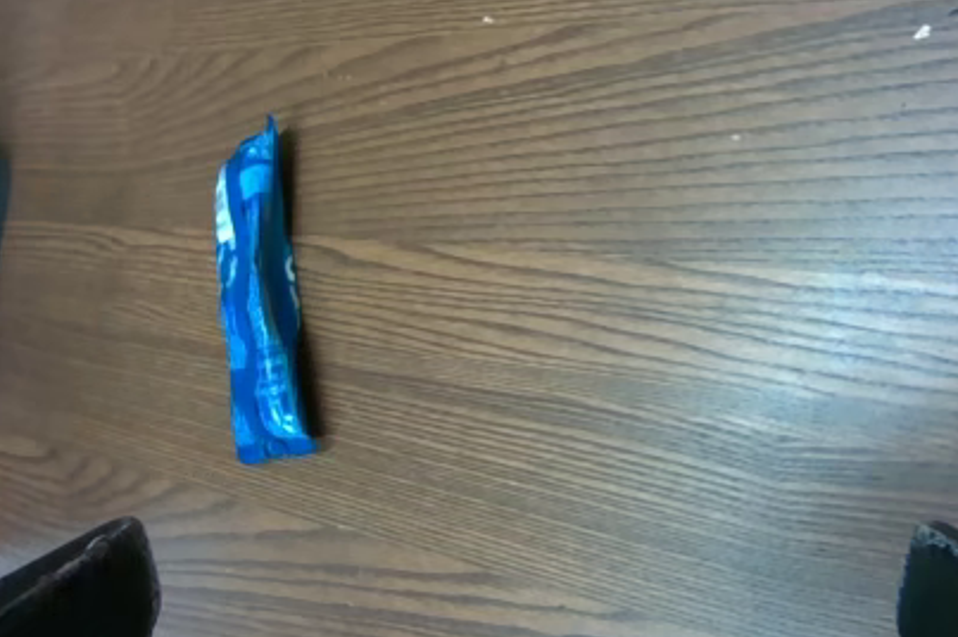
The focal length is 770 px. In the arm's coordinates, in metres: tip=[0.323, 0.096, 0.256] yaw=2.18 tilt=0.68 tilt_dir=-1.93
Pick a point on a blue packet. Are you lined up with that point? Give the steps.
Blue packet: pixel (257, 281)
Where the gripper would land if lowered straight down: (782, 426)
Offset right in the picture ≈ -0.276 m
Offset up in the picture ≈ 0.072 m
Picture right, in the arm's axes = (cos(yaw), sin(yaw)) = (cos(2.18), sin(2.18)) = (-0.572, 0.820)
Picture up, in the arm's axes = (-sin(yaw), cos(yaw)) = (-0.820, -0.572)
Move = offset right · picture right + offset up · picture up = -0.276 · (-0.572, 0.820) + 0.072 · (-0.820, -0.572) = (0.099, -0.268) m
Target = tip + move = (0.323, 0.096) + (0.099, -0.268) = (0.422, -0.172) m
Distance to move = √(0.099² + (-0.268)²) = 0.286 m
Lined up (within 0.02 m)? 0.286 ≥ 0.02, so no
